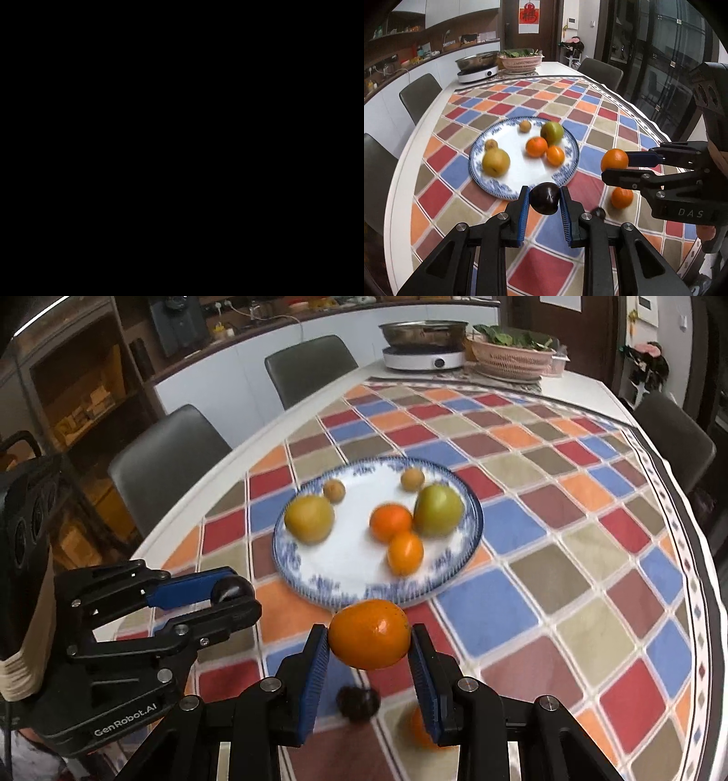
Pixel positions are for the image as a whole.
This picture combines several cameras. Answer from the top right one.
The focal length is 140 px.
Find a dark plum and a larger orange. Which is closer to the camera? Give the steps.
Dark plum: pixel (545, 199), depth ~ 10.6 cm
Larger orange: pixel (622, 197), depth ~ 18.5 cm
Compare the depths: 10.6 < 18.5
Closer: dark plum
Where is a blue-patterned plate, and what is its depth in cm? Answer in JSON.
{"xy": [505, 194], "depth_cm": 20.5}
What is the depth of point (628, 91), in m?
1.351
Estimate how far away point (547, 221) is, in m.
0.191
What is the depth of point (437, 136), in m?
0.315
